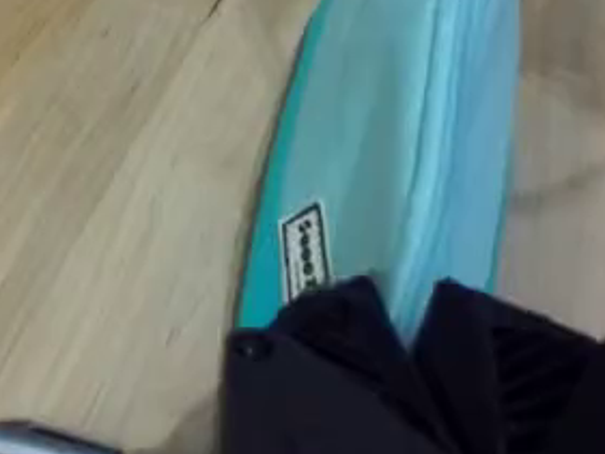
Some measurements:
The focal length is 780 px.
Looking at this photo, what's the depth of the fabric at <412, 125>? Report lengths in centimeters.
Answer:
21.5
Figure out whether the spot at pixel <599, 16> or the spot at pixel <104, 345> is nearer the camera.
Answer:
spot at pixel <104, 345>
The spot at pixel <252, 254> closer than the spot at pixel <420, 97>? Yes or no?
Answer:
no
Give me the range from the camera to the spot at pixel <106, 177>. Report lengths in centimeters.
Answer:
28.2
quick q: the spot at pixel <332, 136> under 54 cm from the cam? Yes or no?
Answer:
yes
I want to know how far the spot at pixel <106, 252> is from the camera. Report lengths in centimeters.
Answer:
26.6
